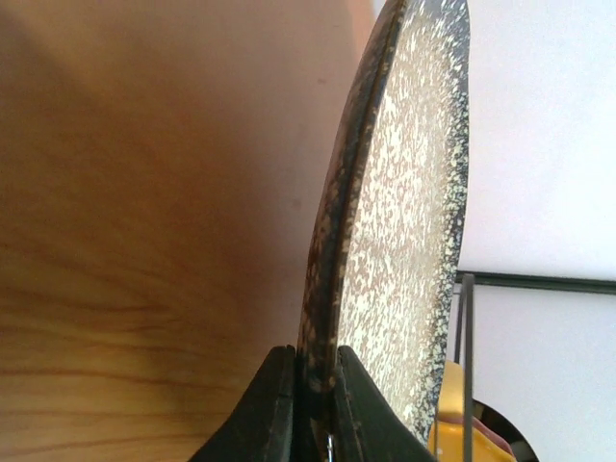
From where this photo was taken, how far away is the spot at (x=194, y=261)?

Approximately 12.6 cm

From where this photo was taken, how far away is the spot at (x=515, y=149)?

Approximately 56.2 cm

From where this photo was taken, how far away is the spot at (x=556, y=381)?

Approximately 90.5 cm

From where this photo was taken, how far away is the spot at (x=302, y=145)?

Approximately 21.2 cm

